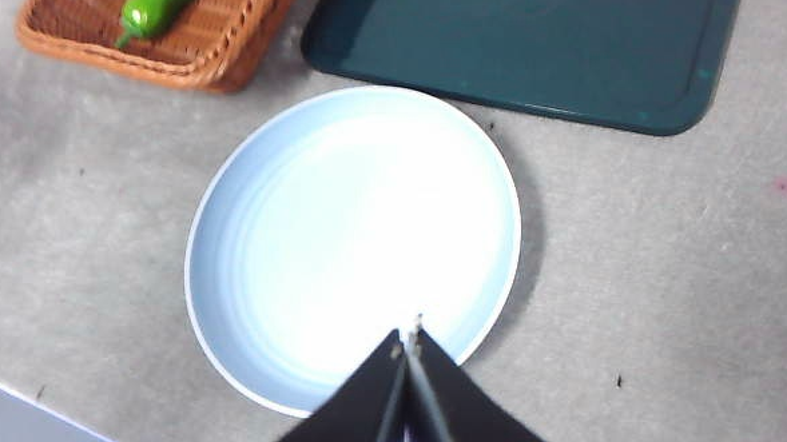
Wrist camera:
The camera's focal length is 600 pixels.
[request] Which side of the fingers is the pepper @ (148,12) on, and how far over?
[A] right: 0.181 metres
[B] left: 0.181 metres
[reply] B
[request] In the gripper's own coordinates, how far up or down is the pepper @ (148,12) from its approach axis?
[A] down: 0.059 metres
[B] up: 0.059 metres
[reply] B
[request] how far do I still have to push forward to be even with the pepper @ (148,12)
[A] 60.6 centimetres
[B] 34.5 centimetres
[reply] B
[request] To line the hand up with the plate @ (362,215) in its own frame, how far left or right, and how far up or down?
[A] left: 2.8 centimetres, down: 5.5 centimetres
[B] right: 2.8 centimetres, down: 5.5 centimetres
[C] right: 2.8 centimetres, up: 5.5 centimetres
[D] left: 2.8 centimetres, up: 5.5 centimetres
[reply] A
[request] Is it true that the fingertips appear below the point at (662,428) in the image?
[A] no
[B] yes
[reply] A
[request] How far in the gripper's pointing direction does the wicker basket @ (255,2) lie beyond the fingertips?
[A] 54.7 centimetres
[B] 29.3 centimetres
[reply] B
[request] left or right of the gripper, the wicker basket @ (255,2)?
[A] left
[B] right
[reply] A
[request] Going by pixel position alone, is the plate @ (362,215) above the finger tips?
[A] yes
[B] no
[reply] A
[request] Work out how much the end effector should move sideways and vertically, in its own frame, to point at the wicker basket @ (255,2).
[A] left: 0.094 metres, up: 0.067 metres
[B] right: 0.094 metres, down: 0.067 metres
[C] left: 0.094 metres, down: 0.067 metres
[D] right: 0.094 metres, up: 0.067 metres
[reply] A
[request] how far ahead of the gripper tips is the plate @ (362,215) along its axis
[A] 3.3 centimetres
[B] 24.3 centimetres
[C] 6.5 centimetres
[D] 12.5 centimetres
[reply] B
